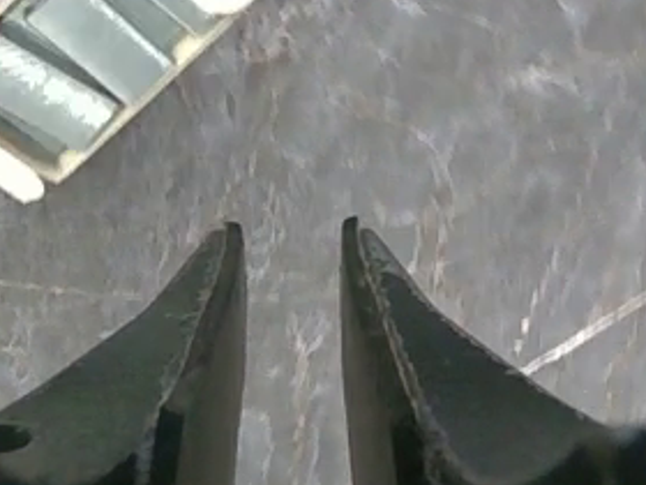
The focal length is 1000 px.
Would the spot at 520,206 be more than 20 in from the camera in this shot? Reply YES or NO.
NO
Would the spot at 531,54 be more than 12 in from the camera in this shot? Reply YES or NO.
NO
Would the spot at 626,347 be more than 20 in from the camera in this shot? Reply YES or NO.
NO
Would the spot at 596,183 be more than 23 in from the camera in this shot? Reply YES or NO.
NO
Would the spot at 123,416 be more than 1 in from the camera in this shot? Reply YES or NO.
YES
